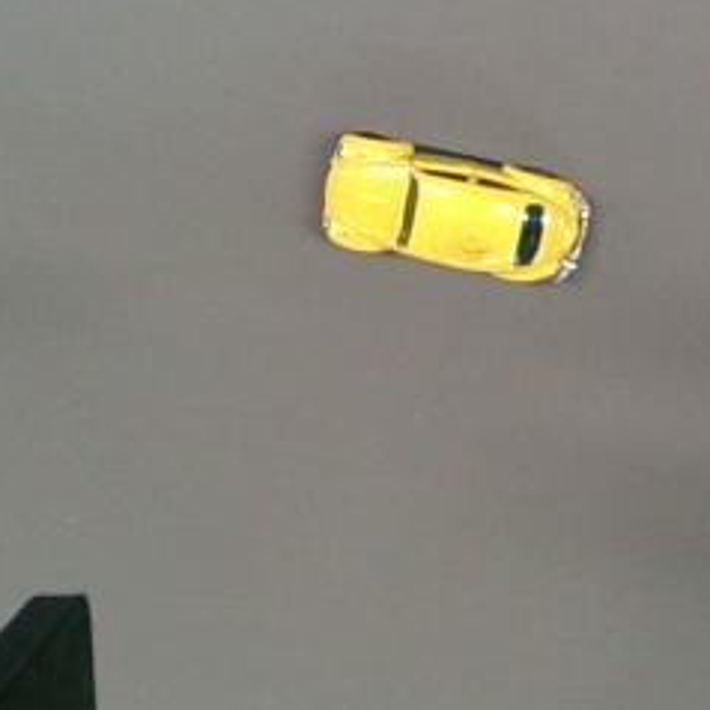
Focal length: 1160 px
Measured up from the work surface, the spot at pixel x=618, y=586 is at 0.0 inches.
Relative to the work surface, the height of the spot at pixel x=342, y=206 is 0.9 inches.
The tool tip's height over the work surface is 13.2 inches.
